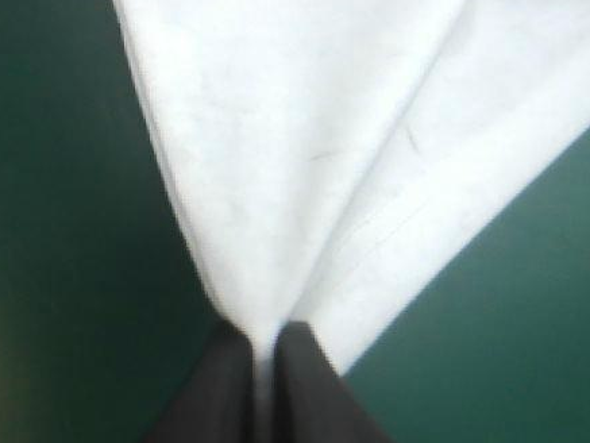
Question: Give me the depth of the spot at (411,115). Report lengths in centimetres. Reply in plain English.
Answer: Looking through the camera, the spot at (411,115) is about 20.6 centimetres away.

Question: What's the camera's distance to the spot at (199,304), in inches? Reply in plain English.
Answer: From the lens, the spot at (199,304) is about 8.6 inches away.

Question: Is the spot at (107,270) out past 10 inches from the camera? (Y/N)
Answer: N

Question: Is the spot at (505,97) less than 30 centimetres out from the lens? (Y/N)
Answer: Y

